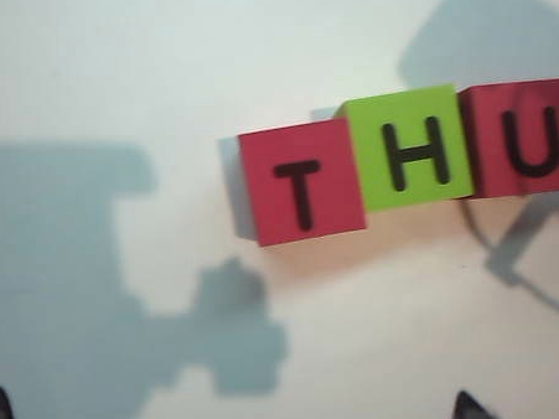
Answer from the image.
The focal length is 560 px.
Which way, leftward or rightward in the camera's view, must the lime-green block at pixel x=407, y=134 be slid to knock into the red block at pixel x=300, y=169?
Leftward.
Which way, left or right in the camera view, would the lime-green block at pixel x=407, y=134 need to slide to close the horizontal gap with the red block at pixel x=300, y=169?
Left.
